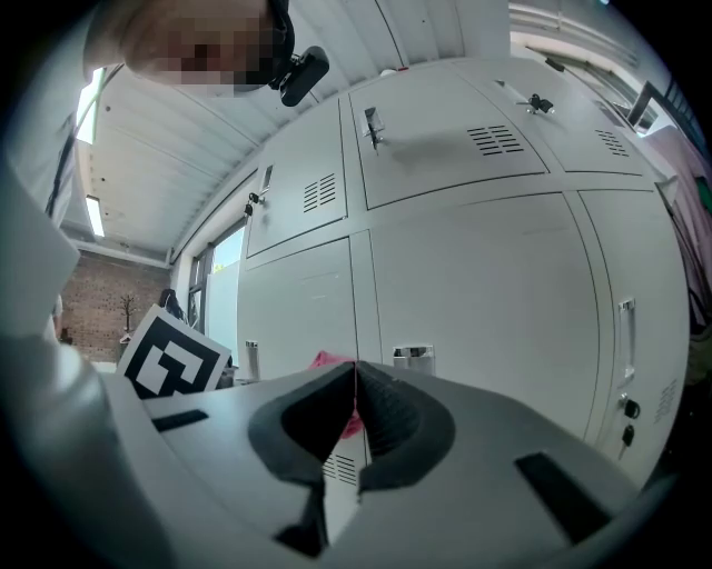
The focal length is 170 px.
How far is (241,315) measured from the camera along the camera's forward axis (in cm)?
31.4

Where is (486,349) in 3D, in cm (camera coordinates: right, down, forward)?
(13.0, 6.7, 13.6)

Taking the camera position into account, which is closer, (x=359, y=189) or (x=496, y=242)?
(x=496, y=242)

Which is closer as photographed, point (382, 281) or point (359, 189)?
point (382, 281)

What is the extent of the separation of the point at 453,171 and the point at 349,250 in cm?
17.4

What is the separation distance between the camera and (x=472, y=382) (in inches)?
5.33

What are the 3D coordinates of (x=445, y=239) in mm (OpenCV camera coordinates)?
(100, -48, 172)

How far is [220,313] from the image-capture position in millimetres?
1788

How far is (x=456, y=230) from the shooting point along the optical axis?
6.60 inches

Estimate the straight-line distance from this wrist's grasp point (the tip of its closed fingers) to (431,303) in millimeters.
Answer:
110

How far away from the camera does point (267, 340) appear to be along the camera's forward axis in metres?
0.27

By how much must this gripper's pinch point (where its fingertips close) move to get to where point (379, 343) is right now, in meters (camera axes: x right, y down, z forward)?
(0.034, 0.018, 0.080)

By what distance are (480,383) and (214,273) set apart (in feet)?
9.59

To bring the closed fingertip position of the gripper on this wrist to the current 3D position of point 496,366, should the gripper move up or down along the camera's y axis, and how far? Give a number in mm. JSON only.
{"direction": "down", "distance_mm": 31}

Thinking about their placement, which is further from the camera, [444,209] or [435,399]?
[444,209]

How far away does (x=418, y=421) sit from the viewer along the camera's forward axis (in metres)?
0.05

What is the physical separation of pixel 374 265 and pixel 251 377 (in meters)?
0.32

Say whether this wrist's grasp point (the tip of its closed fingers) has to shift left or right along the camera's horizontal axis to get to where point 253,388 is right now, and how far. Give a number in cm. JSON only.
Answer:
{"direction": "left", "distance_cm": 4.3}

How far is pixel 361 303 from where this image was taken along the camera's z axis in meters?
0.20

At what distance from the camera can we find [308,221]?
26.8 cm

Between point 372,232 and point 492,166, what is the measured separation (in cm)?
18.5

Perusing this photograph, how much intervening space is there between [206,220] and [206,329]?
1583mm

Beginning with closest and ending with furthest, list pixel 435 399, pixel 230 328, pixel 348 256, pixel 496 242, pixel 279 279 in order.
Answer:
pixel 435 399 → pixel 496 242 → pixel 348 256 → pixel 279 279 → pixel 230 328

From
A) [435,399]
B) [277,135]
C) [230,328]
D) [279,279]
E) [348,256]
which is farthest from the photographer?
[230,328]

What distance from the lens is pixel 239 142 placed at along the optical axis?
1140mm

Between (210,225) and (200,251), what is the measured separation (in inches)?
40.43

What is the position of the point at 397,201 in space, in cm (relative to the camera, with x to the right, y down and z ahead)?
(5.5, -10.7, 20.7)
